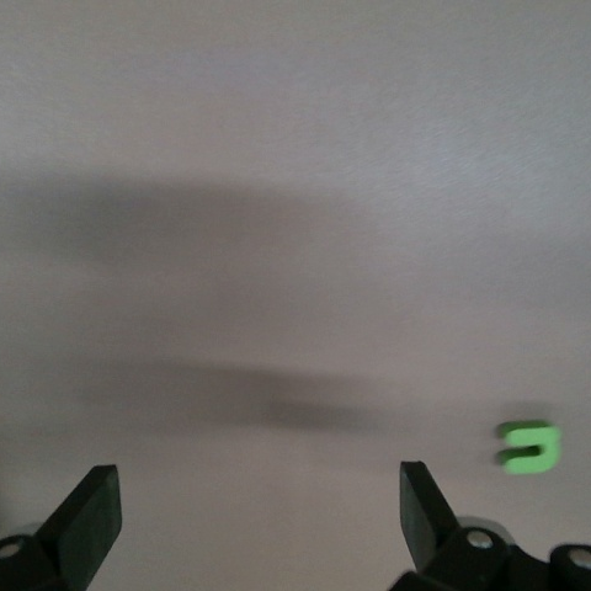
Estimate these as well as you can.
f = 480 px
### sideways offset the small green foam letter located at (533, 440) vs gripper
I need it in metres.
0.124 metres right.

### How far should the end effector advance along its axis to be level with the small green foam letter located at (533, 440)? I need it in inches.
2.2 inches.

